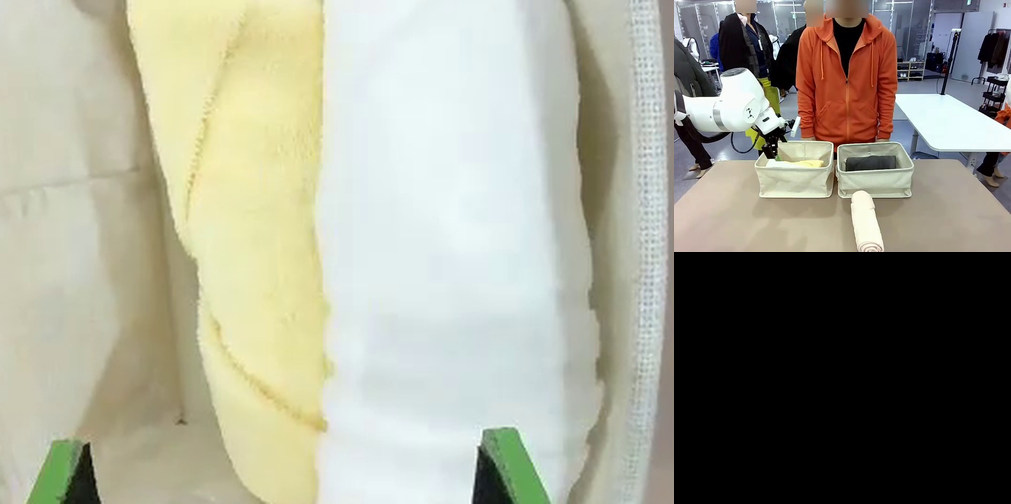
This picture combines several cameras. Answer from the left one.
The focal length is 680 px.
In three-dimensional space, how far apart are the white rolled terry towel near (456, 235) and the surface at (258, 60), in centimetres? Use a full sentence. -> The white rolled terry towel near (456, 235) and the surface at (258, 60) sit about 9.6 centimetres from each other.
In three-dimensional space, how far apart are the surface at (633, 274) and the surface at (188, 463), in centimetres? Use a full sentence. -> The surface at (633, 274) and the surface at (188, 463) sit about 22.3 centimetres from each other.
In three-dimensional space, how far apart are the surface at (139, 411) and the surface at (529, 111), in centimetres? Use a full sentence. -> The surface at (139, 411) and the surface at (529, 111) sit about 22.5 centimetres from each other.
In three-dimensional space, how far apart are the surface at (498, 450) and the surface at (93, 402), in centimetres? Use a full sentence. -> The surface at (498, 450) and the surface at (93, 402) sit about 19.0 centimetres from each other.
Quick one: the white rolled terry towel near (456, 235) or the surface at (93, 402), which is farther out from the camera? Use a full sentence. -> Of the surface at (93, 402) and the white rolled terry towel near (456, 235), the camera is farther from the surface at (93, 402).
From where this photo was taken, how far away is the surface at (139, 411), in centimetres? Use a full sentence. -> The estimated depth of the surface at (139, 411) from the camera is 30.7 centimetres.
